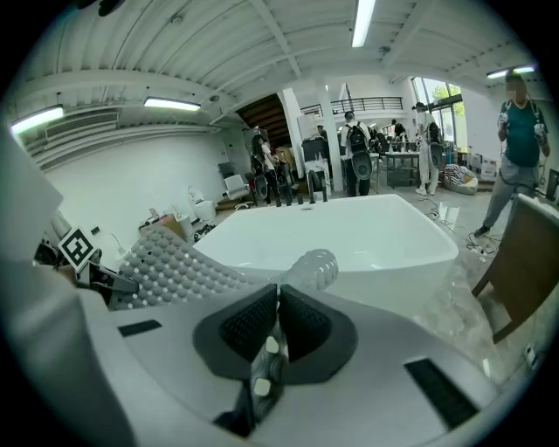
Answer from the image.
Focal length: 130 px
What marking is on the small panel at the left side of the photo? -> It has a black and white square pattern, like a printed visual tag.
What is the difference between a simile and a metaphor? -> A simile compares things using words such as "like" or "as", while a metaphor says one thing is another.
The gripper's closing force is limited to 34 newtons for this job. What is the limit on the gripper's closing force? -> 34 newtons
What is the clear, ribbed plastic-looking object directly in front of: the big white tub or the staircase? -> The big white tub
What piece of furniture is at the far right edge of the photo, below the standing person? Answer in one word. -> Chair
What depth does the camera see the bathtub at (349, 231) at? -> 2.0 ft
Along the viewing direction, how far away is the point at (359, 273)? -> 1.3 ft
